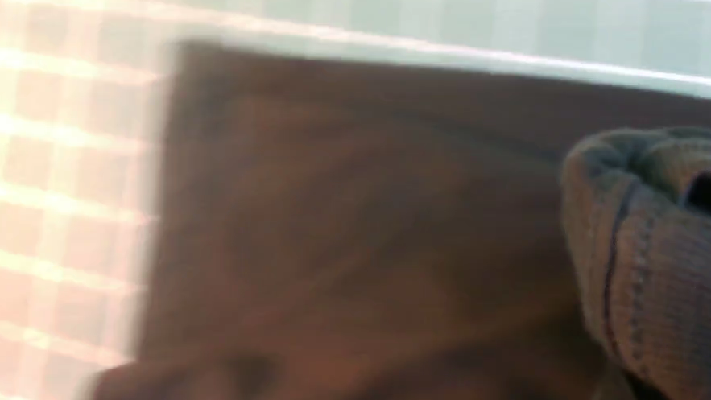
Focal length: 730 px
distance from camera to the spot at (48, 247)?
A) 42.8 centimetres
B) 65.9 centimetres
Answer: A)
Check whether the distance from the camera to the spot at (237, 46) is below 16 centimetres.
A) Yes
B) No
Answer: B)
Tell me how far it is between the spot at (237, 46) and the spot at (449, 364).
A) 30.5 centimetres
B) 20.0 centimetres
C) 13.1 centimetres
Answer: B)
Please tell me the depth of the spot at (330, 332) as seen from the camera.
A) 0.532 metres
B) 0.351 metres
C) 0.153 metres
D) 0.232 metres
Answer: B)
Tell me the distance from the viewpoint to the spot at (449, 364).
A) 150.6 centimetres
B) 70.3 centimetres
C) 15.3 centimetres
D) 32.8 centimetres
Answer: D)
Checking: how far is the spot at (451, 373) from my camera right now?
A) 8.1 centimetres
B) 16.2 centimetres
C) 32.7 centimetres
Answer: C)
